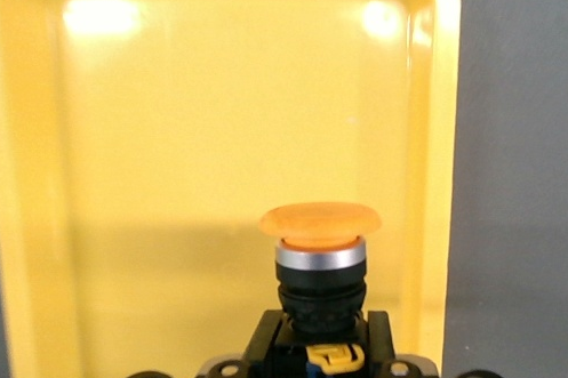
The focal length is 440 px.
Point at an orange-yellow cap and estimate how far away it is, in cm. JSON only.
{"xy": [312, 225], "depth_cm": 13.7}
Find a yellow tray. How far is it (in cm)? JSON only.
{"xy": [183, 82], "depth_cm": 27.1}
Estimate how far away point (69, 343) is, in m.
0.293
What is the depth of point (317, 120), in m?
0.272
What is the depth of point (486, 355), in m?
0.296
